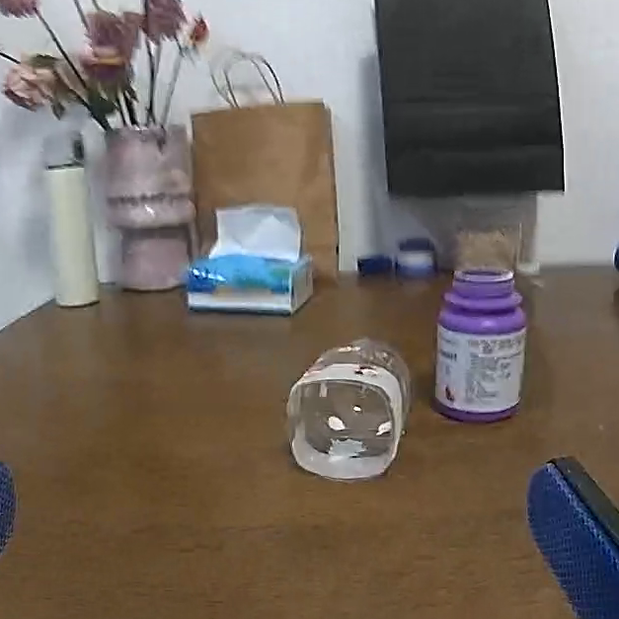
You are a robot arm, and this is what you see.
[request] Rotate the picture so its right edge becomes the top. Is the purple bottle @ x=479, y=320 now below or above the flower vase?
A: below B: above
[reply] B: above
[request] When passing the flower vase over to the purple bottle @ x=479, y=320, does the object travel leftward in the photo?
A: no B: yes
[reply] A: no
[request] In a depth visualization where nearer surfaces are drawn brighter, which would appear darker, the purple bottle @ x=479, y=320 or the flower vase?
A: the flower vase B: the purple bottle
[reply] A: the flower vase
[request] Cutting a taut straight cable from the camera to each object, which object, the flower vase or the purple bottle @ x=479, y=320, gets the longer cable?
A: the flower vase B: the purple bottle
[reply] A: the flower vase
